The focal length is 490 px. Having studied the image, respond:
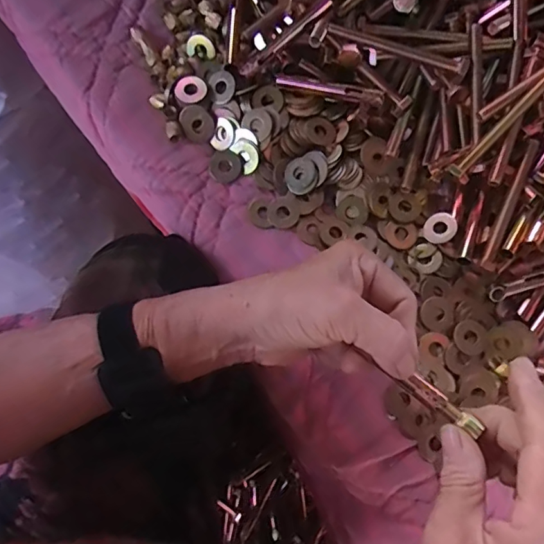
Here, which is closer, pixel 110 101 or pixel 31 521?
pixel 31 521

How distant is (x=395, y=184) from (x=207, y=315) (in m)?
0.202

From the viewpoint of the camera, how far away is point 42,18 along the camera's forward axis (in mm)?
403

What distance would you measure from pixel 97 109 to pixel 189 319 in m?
0.223

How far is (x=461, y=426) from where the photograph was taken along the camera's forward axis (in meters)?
0.246

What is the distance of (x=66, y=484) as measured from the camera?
34.3 cm

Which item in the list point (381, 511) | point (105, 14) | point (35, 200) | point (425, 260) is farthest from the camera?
point (35, 200)

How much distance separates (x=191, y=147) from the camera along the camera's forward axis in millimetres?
389

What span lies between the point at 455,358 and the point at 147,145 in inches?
11.06

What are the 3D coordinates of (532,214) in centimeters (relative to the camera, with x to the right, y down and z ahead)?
(19.2, -4.2, 35.9)

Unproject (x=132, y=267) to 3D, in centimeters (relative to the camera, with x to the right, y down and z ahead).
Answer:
(-9.0, -0.3, 32.0)

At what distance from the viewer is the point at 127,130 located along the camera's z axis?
0.391 meters

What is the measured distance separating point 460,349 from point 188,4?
1.150 feet

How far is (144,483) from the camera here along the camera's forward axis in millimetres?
355

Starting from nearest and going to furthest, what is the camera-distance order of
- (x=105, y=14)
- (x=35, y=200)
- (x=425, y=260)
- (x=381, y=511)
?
1. (x=381, y=511)
2. (x=425, y=260)
3. (x=105, y=14)
4. (x=35, y=200)

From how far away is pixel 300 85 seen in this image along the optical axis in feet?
1.272

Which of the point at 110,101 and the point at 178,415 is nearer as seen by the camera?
the point at 178,415

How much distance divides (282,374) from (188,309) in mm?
108

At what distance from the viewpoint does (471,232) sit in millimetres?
364

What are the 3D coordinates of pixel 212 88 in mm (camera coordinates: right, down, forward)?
(-46, -142, 388)

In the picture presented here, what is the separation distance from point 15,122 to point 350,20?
429 mm

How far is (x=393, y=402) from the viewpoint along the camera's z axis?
1.100ft
